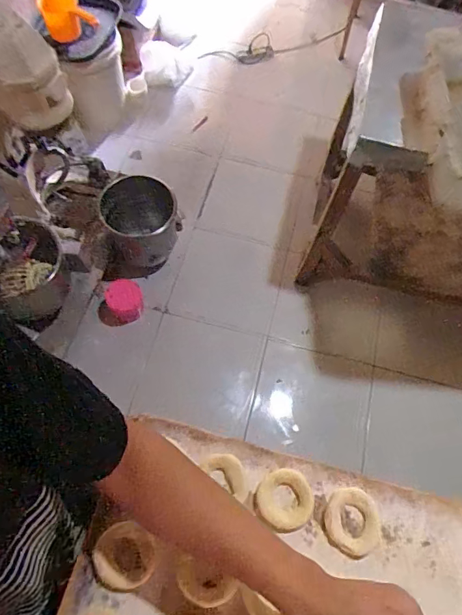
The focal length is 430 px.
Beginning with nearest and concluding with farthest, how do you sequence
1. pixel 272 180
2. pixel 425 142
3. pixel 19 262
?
pixel 425 142
pixel 19 262
pixel 272 180

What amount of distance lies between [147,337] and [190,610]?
1294 millimetres

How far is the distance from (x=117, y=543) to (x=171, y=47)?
2228 mm

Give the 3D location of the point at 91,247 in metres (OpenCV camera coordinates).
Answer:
(-0.505, -0.218, 1.562)

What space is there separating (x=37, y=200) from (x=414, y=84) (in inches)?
48.64

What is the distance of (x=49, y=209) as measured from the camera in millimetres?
1584

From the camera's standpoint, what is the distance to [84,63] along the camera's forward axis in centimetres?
171.2

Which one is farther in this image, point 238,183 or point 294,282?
point 238,183

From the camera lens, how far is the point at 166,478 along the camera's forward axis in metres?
0.43

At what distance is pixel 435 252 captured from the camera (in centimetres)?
161.0

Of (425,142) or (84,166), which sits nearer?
(425,142)

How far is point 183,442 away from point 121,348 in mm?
1235

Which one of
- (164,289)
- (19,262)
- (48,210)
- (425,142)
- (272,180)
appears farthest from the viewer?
(272,180)

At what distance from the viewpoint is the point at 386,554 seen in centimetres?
48.5

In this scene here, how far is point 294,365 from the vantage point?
1.64 metres

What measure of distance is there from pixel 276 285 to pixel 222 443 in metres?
1.24

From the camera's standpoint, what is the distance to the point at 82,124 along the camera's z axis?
74.50 inches

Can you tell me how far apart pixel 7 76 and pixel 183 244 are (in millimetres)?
876

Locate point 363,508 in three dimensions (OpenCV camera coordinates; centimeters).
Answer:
(15.3, 23.2, 49.9)

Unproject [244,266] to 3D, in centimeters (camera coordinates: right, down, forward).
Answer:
(5.5, -17.0, 177.9)

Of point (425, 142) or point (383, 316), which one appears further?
point (383, 316)

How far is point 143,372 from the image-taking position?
1.71m

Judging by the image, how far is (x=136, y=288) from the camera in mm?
1639
